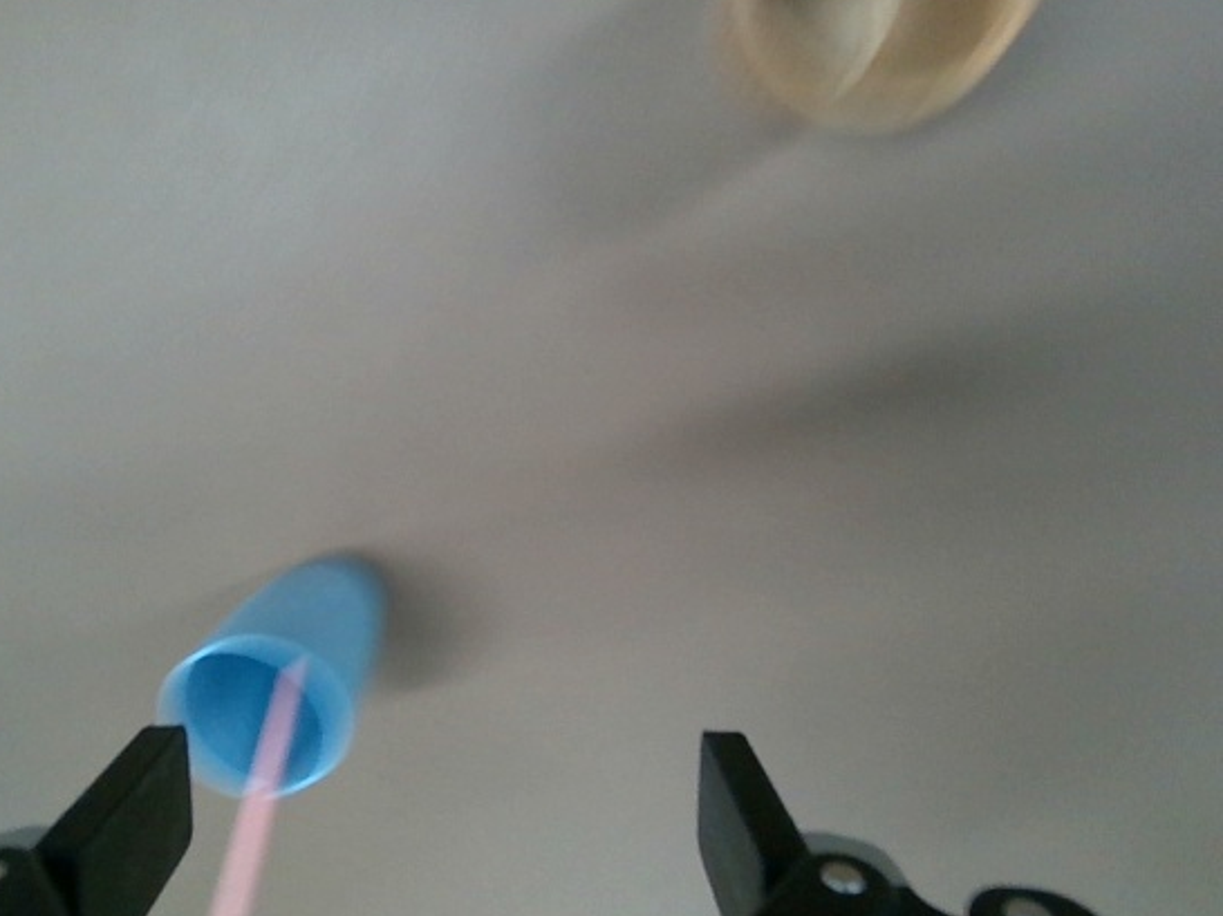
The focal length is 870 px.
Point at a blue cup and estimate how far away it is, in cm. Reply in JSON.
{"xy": [319, 612], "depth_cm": 40.6}
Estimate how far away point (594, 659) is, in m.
0.462
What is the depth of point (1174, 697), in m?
0.429
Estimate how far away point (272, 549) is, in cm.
46.4
